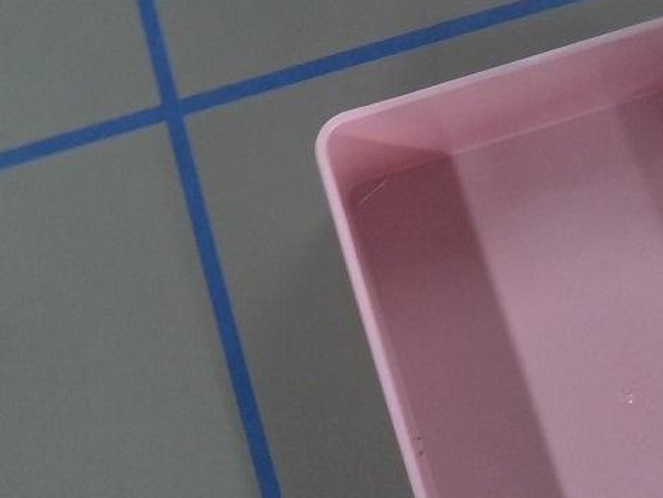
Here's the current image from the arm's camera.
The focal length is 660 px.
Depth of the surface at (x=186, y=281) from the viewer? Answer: About 14.3 inches.
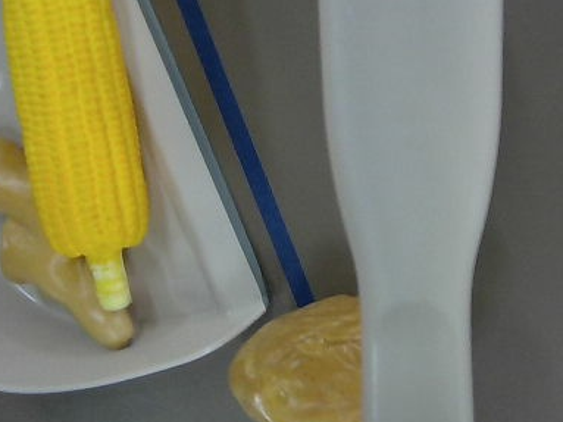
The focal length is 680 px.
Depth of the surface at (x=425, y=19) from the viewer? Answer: About 4.3 inches.
